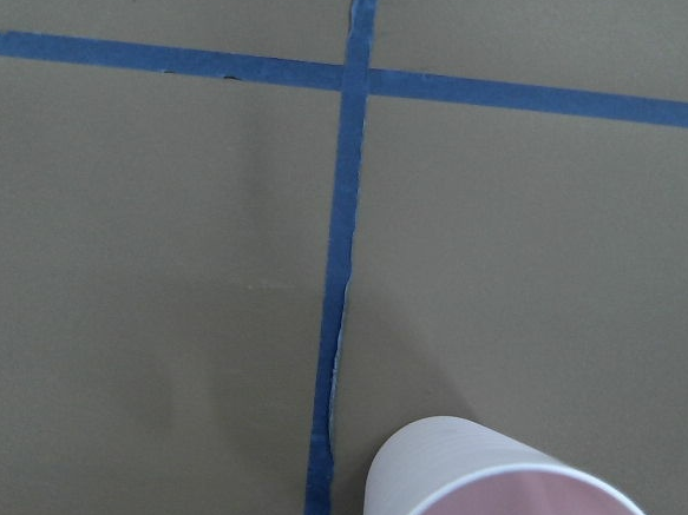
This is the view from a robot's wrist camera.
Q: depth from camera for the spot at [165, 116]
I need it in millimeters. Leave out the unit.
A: 208
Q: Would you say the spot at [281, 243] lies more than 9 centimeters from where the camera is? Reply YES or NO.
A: YES
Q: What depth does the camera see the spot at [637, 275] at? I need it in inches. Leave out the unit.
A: 8.6
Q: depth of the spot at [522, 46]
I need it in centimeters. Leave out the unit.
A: 21.7
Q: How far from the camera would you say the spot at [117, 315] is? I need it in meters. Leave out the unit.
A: 0.205
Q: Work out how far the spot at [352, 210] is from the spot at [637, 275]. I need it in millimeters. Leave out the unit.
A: 115
